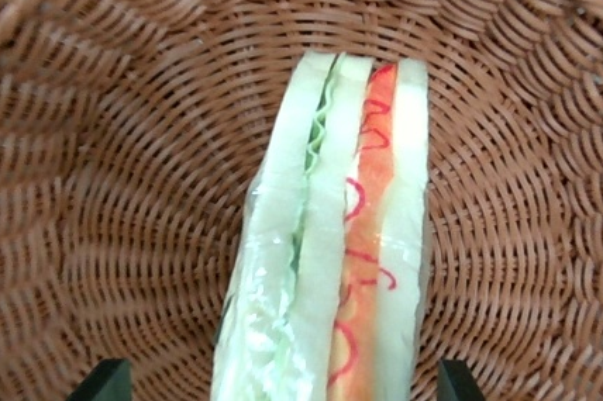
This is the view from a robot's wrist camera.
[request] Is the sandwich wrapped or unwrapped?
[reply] Wrapped in clear plastic
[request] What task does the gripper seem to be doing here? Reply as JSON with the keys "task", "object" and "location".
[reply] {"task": "picking up or placing an item", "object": "toy sandwich", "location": "wicker basket"}
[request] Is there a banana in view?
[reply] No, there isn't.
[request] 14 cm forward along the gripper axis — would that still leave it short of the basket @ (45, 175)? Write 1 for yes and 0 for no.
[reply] 0
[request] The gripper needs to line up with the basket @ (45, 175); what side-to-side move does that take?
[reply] The TCP must translate sideways to align with the basket @ (45, 175), by 10.3 cm to the left.
